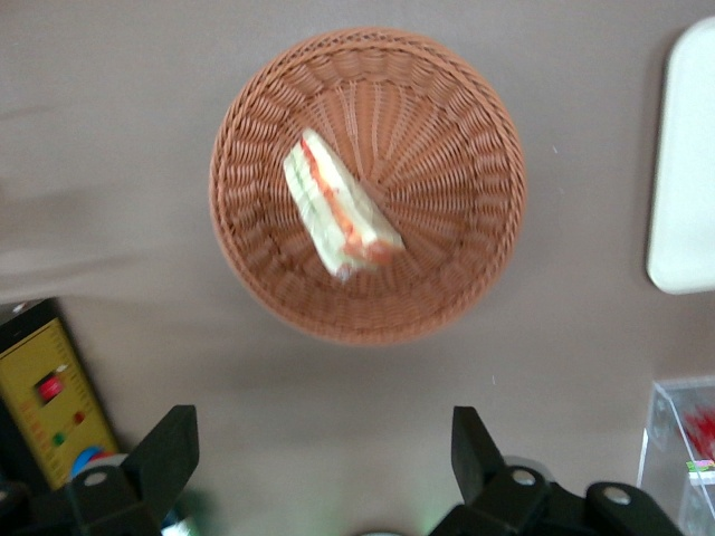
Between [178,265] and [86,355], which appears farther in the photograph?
[86,355]

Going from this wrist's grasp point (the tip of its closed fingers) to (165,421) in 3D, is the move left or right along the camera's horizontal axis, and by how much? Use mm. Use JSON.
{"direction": "left", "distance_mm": 48}

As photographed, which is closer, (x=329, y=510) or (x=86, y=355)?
(x=86, y=355)

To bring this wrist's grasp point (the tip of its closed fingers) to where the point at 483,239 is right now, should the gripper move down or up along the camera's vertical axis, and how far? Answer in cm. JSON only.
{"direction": "up", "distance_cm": 8.7}

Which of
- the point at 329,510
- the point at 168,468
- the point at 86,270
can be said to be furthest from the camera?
the point at 329,510

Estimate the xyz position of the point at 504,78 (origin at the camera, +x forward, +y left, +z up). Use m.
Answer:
(0.415, -0.138, 0.188)

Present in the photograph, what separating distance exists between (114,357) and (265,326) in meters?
0.196

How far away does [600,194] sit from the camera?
0.451 metres

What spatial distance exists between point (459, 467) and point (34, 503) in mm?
113

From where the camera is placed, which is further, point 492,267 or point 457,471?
point 492,267

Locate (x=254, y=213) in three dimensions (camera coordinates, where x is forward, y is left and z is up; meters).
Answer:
(0.443, 0.109, 0.061)

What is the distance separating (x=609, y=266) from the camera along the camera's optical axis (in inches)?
18.82

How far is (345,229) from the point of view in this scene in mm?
348

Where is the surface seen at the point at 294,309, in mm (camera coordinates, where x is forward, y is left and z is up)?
(451, 69, -37)

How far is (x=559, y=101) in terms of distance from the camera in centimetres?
42.1

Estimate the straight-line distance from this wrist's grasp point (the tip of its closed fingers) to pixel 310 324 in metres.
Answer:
0.289

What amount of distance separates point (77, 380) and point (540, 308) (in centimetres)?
54.9

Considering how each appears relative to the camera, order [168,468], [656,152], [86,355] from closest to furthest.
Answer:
[168,468], [656,152], [86,355]

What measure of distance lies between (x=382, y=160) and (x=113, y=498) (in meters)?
0.378

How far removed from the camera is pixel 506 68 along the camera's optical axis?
0.412 m

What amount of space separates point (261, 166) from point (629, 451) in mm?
581

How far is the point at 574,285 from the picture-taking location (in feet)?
1.595

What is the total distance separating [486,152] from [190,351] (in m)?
0.404

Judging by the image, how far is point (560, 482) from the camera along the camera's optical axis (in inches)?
23.01

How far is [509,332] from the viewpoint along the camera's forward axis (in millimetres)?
508

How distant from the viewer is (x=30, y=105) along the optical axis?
43.1cm

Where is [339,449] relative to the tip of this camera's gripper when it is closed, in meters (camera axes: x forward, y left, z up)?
(0.409, 0.016, -0.180)
